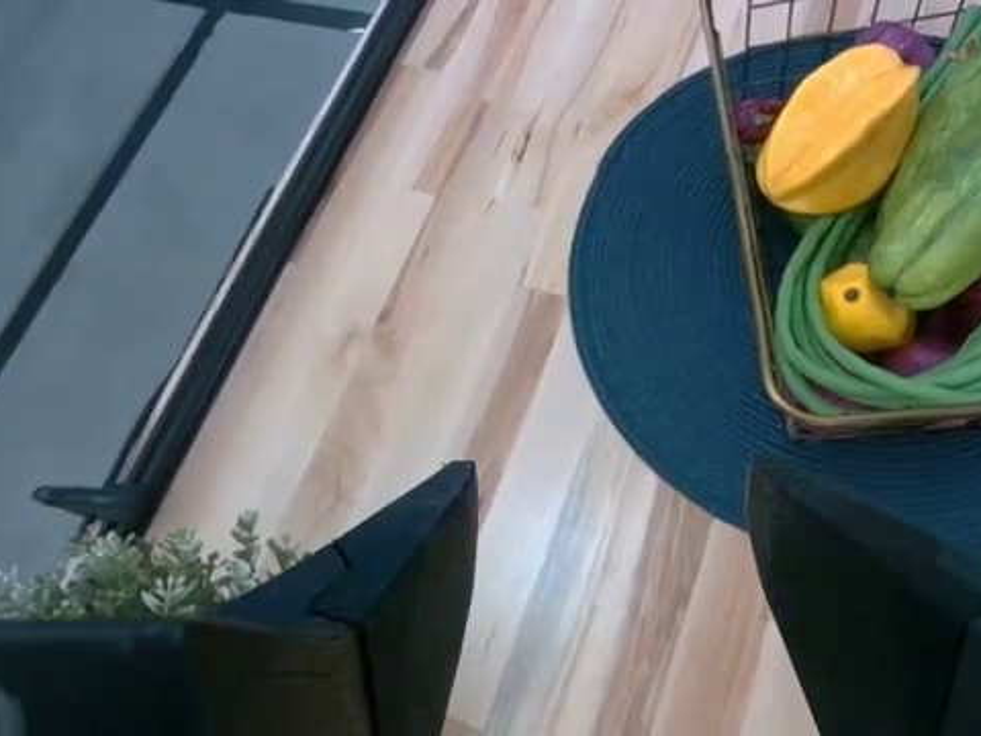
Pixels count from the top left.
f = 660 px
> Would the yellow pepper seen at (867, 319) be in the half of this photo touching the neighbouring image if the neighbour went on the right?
yes
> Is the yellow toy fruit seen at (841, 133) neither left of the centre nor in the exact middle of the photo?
yes
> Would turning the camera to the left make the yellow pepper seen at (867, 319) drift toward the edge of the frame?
yes
